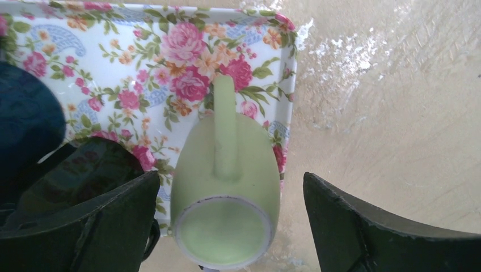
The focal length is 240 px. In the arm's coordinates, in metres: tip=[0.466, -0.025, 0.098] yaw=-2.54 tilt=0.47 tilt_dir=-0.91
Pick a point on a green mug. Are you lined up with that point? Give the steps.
Green mug: at (226, 188)
Where the gripper would land: (231, 178)
Gap right in the image ≈ -0.001 m
Gap up in the image ≈ 0.007 m, ignoring height (the point only appears below the landing spot because of the viewpoint)
Image right, in the arm's axes = (cos(yaw), sin(yaw)) = (cos(-2.54), sin(-2.54)) = (-0.824, -0.566)
Image up, in the arm's axes = (-sin(yaw), cos(yaw)) = (0.566, -0.824)
Move = gap right * image right + gap up * image up = -0.001 * (-0.824, -0.566) + 0.007 * (0.566, -0.824) = (0.005, -0.005) m
New position = tip + move = (0.466, -0.025) + (0.005, -0.005) = (0.471, -0.030) m
Length of the move = sqrt(0.005^2 + (-0.005)^2) = 0.007 m
Lined up (within 0.02 m)? 0.007 < 0.02, so yes
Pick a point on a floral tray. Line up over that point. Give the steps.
Floral tray: at (127, 59)
Where the gripper would land: (231, 178)
Gap right in the image ≈ -0.089 m
Gap up in the image ≈ 0.063 m
Image right, in the arm's axes = (cos(yaw), sin(yaw)) = (cos(-2.54), sin(-2.54)) = (-0.824, -0.566)
Image up, in the arm's axes = (-sin(yaw), cos(yaw)) = (0.566, -0.824)
Move = gap right * image right + gap up * image up = -0.089 * (-0.824, -0.566) + 0.063 * (0.566, -0.824) = (0.109, -0.002) m
New position = tip + move = (0.466, -0.025) + (0.109, -0.002) = (0.575, -0.027) m
Length of the move = sqrt(0.109^2 + (-0.002)^2) = 0.109 m
Lined up to begin with (within 0.02 m)? 0.109 >= 0.02, so no
